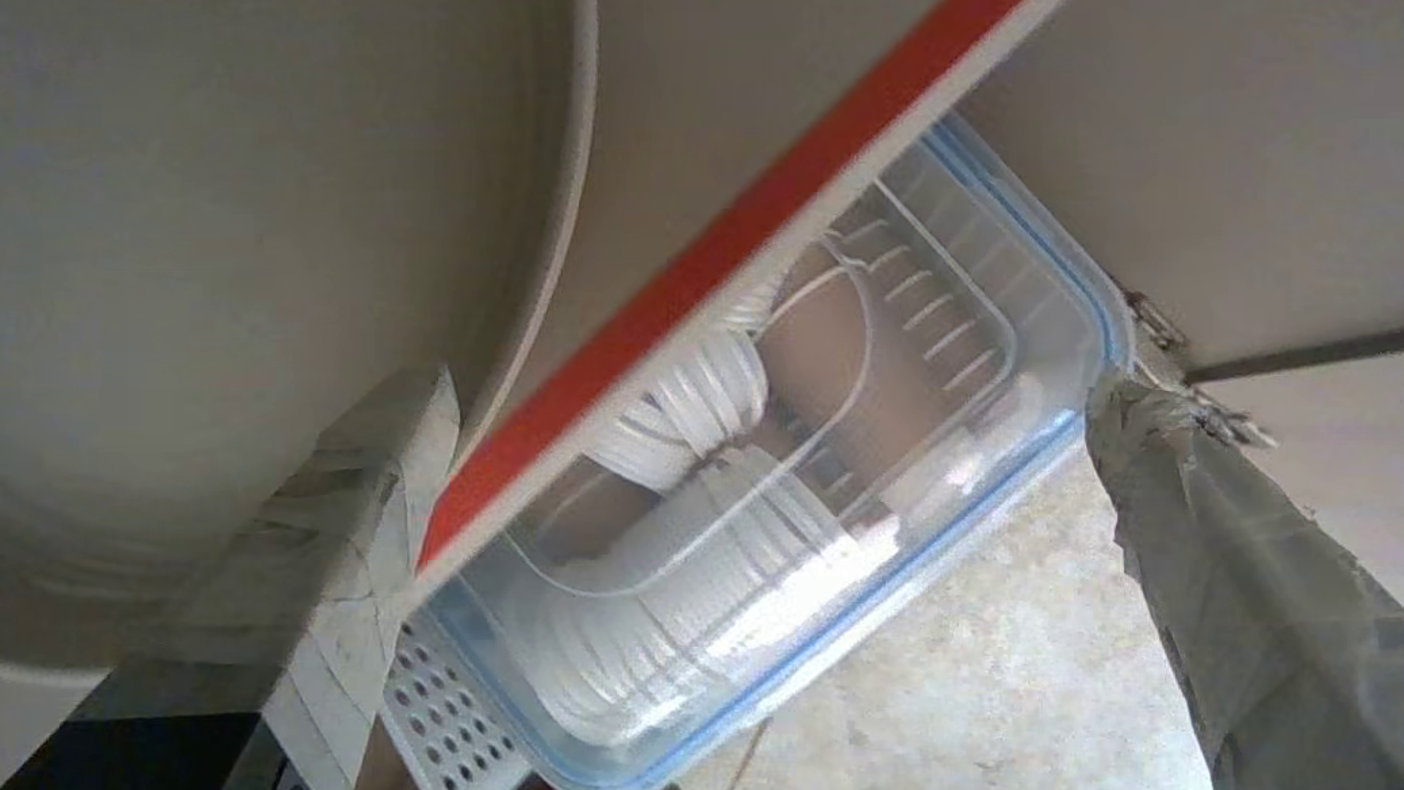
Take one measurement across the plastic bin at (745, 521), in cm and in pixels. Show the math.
Physical span ≈ 30.3 cm
Edge pixels: (510, 733), (1063, 236)
Span in pixels = √((1063 - 510)² + (733 - 236)²) = 744 px
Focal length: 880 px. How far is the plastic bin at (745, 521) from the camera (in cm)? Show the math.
Depth = focal length × physical span / span in pixels = 880 × 30.3 / 744 = 35.8 cm
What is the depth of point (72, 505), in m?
0.177
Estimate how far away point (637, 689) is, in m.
0.368
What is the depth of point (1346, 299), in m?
0.240
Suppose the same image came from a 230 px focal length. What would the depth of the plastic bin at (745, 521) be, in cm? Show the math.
Depth = focal length × physical span / span in pixels = 230 × 30.3 / 744 = 9.4 cm
